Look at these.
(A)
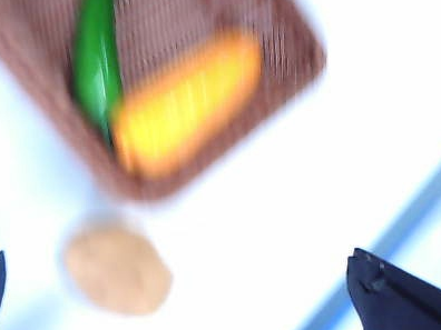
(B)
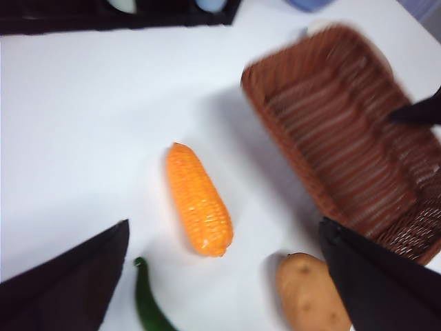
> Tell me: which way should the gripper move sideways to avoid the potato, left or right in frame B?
left
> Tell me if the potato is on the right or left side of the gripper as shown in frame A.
left
